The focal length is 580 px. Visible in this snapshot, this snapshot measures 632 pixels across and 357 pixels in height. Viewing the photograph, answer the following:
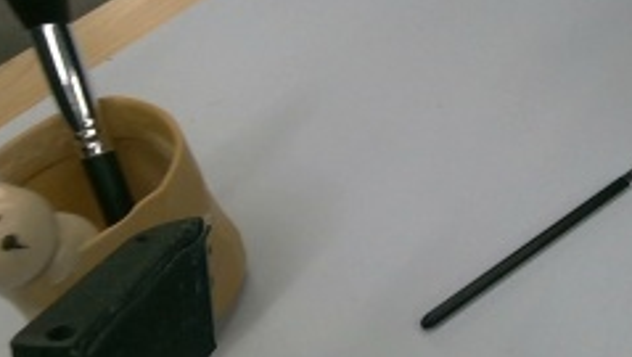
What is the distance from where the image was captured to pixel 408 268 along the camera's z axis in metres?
0.24

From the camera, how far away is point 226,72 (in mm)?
347

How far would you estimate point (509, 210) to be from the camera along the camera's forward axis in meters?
0.24

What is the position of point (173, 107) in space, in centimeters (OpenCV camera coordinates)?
(-7.8, -3.9, 33.5)

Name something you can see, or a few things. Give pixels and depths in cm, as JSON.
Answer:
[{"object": "black-bristled makeup brush", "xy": [59, 43], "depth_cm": 20.6}]

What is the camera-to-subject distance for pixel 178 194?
0.633 ft

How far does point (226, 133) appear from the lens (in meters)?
0.31

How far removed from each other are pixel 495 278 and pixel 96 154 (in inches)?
6.16

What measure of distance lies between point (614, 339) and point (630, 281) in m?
0.03

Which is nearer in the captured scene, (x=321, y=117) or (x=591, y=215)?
(x=591, y=215)

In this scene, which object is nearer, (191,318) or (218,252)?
(191,318)

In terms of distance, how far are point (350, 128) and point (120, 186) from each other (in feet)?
0.41

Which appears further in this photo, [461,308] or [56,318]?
[461,308]

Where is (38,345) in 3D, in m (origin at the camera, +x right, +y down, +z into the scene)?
(-0.029, 0.018, 0.063)

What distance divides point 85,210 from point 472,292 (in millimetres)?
151

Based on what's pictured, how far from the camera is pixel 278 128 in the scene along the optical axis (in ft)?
1.01

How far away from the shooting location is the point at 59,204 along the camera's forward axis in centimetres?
21.9

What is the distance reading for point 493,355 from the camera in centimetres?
20.4
